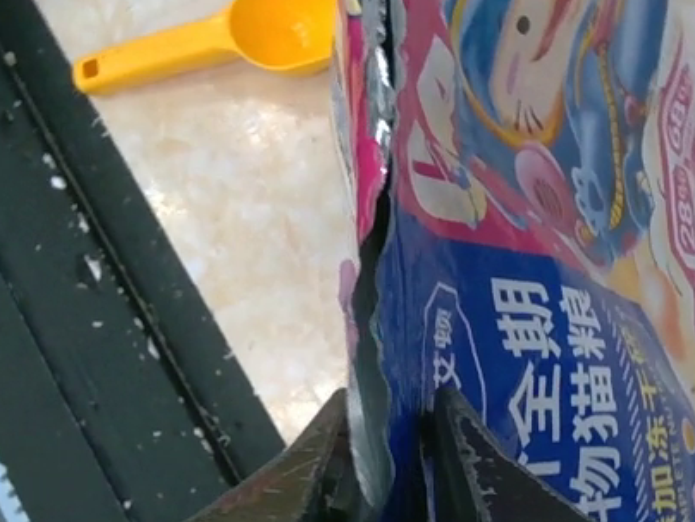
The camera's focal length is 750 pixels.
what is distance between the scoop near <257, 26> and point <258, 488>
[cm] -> roughly 39.5 cm
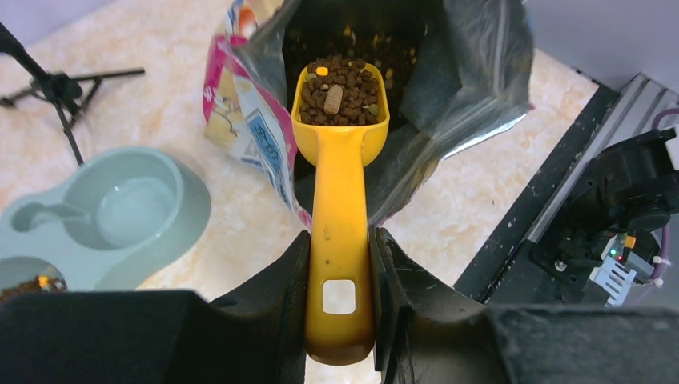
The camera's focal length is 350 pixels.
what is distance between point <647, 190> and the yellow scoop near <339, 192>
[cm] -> roughly 34.2 cm
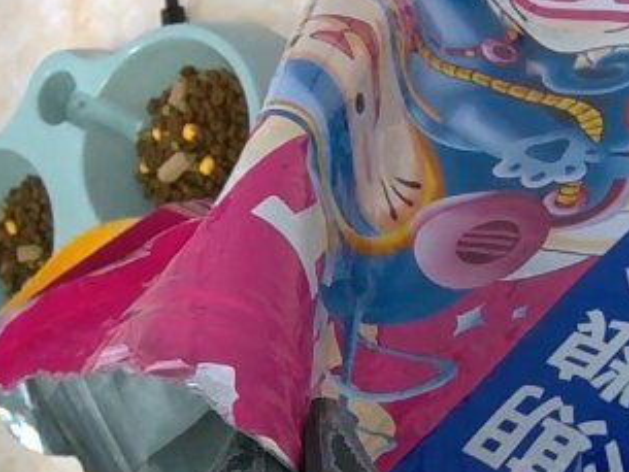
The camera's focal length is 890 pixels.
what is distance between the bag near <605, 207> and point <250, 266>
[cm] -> roughly 9.8 cm
